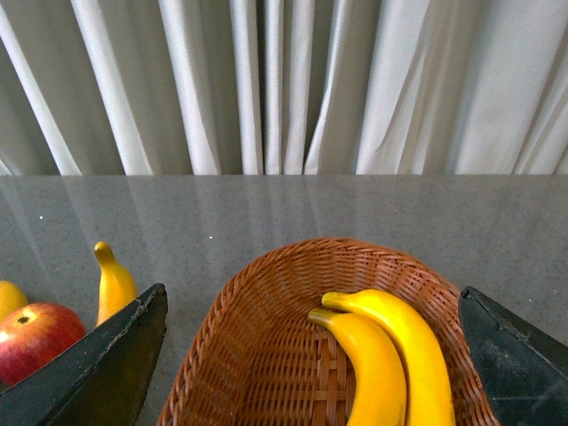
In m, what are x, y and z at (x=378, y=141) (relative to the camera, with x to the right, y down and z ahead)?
(0.166, -0.134, 0.623)

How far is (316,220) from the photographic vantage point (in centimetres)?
55.1

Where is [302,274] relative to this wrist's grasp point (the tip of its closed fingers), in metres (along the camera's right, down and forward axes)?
(0.012, 0.041, 0.290)

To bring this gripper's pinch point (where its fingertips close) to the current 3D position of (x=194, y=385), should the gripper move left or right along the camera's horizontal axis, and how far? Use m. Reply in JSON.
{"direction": "left", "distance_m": 0.075}

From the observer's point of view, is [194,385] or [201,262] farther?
[201,262]

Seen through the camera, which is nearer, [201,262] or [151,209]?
[201,262]

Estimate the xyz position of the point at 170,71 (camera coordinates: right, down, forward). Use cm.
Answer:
(-19.7, -25.5, 61.3)

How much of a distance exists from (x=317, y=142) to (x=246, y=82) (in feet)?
0.523

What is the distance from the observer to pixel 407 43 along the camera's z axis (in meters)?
0.521

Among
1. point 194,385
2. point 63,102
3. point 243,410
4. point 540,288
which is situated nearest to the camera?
point 194,385

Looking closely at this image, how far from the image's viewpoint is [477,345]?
0.091m

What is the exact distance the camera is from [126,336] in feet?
0.250

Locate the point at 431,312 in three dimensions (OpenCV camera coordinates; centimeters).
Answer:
(14.2, 9.2, 33.9)

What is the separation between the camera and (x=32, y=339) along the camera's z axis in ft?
0.907

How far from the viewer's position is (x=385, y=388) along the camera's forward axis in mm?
264

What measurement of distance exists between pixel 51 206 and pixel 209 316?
0.451 m

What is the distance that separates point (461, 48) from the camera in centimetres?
55.2

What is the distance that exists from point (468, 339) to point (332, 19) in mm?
547

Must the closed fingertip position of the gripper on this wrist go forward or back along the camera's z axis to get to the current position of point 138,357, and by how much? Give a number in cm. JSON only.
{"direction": "back", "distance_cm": 1.8}

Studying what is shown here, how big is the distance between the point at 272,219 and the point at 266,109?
0.201 metres

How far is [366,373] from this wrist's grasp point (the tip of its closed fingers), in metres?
0.214

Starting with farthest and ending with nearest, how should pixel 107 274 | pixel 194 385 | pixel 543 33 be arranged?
pixel 543 33 → pixel 107 274 → pixel 194 385

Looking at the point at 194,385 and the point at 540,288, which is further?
the point at 540,288

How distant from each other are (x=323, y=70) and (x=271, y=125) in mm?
127

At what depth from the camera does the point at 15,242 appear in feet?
1.700

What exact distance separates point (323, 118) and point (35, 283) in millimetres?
487

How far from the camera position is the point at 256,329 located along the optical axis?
0.353m
